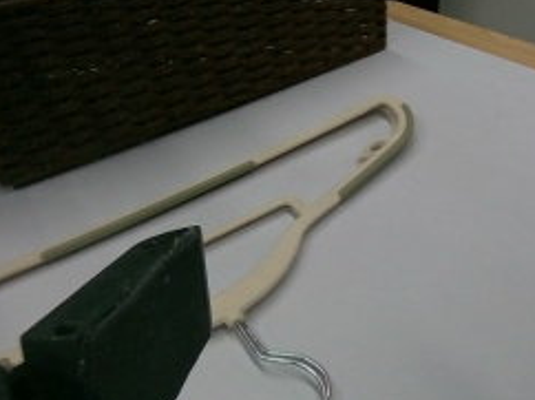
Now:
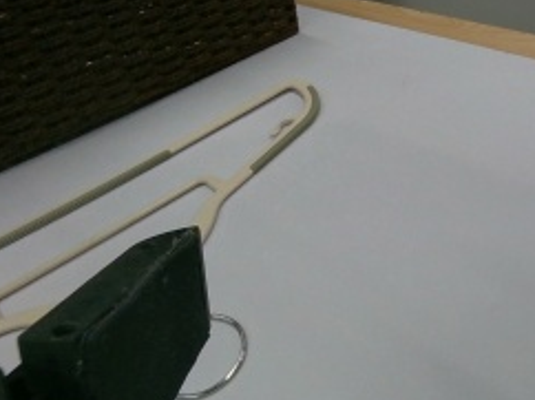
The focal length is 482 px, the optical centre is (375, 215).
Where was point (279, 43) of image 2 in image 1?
[365, 58]
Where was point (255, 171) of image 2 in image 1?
[343, 198]
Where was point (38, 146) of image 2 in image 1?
[125, 143]
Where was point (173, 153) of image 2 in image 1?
[258, 165]
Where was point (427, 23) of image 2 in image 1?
[518, 51]
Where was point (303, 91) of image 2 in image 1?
[397, 110]
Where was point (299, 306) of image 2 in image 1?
[388, 359]
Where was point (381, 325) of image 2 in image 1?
[478, 396]
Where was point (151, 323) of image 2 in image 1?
on the gripper
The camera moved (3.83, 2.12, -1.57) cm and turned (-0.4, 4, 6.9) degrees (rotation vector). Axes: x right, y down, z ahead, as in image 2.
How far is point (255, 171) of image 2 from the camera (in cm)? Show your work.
In image 1: (343, 198)
Lens distortion: small
Without the rotation = (343, 198) rotated by (0.4, -4, -6.9) degrees = (307, 201)
Parallax in x = 307 - 255 = 52 px
Pixels from centre = 307 - 375 = -68 px
Depth = (focal length · move right - pixels from centre · move ahead) / parallax = (482 · 3.83 - (-68) · (-1.57)) / 52 = (1846.06 - 106.76) / 52 = 1739.3 / 52 = 33.4 cm
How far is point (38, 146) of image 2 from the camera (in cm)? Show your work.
In image 1: (125, 143)
Lens distortion: small
Without the rotation = (125, 143) rotated by (0.4, -4, -6.9) degrees = (73, 170)
Parallax in x = 73 - 38 = 35 px
Pixels from centre = 73 - 375 = -302 px
Depth = (focal length · move right - pixels from centre · move ahead) / parallax = (482 · 3.83 - (-302) · (-1.57)) / 35 = (1846.06 - 474.14) / 35 = 1371.92 / 35 = 39.2 cm
